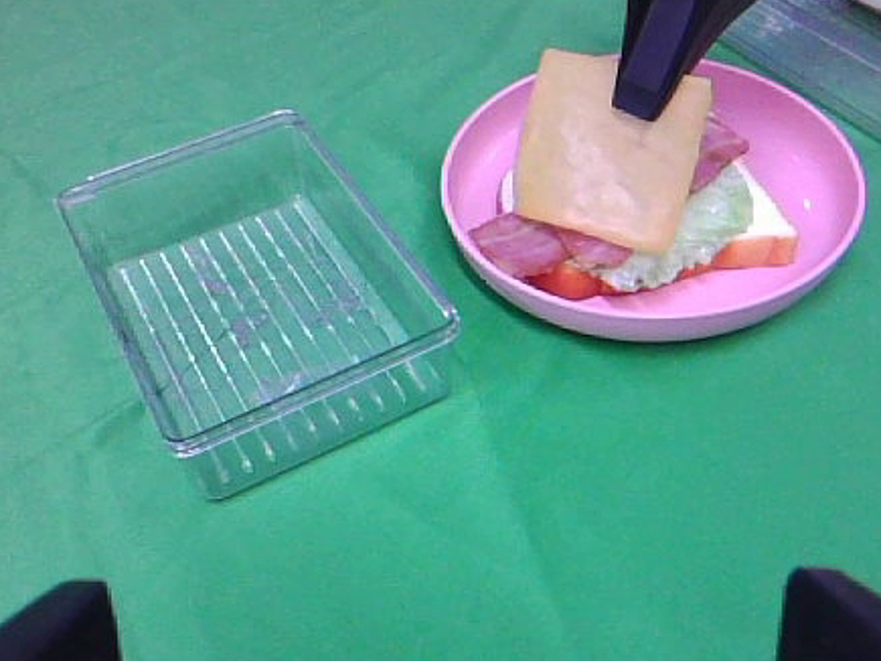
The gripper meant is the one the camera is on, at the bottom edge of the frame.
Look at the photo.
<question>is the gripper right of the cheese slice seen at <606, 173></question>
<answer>no</answer>
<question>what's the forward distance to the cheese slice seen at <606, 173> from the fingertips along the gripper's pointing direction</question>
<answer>approximately 38.5 centimeters</answer>
